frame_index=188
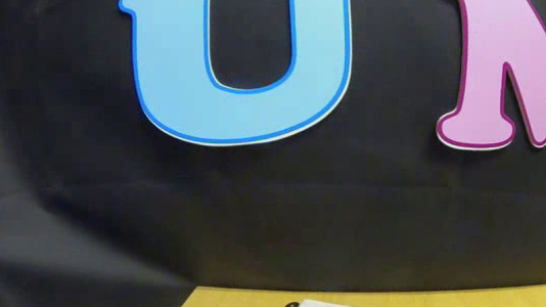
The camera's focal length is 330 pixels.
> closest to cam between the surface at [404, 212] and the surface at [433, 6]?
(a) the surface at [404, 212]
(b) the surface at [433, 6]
(b) the surface at [433, 6]
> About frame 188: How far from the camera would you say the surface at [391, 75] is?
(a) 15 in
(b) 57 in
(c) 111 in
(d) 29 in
(a) 15 in
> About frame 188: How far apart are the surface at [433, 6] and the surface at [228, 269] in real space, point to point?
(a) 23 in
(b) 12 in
(a) 23 in
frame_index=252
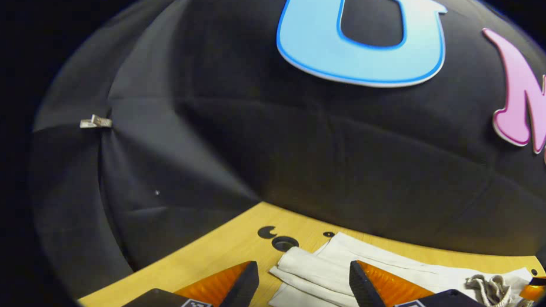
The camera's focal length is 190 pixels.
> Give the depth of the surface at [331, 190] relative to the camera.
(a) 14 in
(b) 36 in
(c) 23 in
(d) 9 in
(a) 14 in
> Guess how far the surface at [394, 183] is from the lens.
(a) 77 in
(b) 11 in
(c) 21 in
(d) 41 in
(b) 11 in
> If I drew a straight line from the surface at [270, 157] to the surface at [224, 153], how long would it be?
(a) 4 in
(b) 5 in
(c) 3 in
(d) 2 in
(b) 5 in
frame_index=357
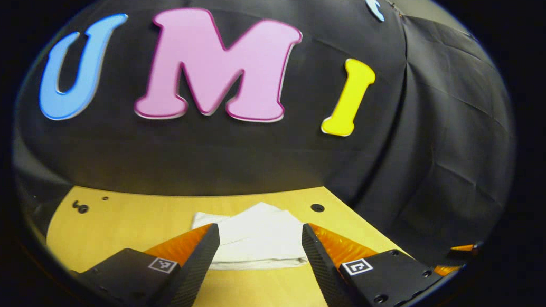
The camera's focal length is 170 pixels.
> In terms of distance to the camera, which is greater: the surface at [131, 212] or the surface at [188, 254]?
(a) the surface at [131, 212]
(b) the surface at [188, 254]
(a) the surface at [131, 212]
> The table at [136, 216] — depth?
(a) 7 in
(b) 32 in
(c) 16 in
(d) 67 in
(c) 16 in
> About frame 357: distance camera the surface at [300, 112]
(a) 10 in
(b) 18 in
(b) 18 in
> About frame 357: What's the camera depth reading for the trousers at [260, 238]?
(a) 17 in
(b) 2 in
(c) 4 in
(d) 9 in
(a) 17 in
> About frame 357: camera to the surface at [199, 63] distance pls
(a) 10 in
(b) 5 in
(a) 10 in
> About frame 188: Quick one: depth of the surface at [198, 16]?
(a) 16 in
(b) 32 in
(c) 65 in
(a) 16 in
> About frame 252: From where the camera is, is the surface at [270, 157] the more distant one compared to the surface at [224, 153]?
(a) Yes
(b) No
(b) No
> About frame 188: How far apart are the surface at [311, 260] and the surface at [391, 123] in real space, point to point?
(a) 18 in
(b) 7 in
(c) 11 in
(c) 11 in
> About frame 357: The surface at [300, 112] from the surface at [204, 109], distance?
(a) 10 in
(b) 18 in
(a) 10 in
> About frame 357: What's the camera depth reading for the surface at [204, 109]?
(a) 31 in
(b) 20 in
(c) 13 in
(c) 13 in
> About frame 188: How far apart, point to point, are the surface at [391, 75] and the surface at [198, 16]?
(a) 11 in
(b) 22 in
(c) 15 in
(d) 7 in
(a) 11 in
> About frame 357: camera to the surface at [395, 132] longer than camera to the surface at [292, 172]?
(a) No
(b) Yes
(b) Yes
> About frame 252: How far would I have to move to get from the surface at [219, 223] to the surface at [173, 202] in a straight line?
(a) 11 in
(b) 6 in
(b) 6 in
